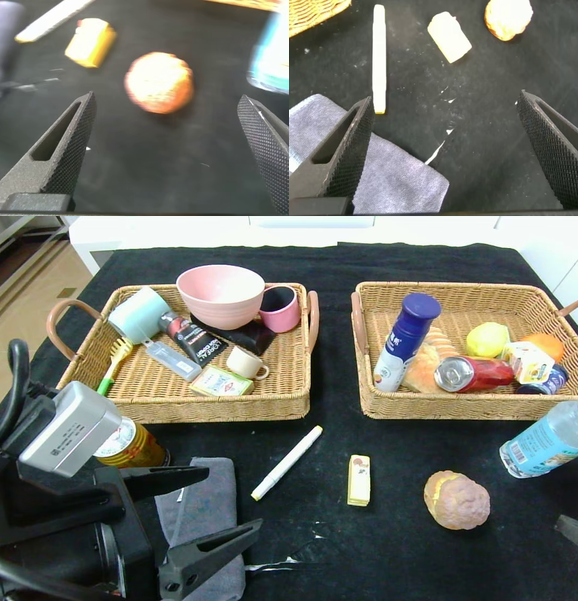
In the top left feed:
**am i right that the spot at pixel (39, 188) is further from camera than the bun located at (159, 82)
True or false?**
false

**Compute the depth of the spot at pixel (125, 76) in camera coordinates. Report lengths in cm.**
29.6 centimeters

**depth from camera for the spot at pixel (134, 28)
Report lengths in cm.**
30.9 centimeters

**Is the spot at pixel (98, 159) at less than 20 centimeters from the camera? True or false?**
false

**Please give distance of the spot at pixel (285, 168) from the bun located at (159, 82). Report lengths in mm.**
159 millimeters

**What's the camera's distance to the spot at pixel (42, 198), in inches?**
2.6 inches

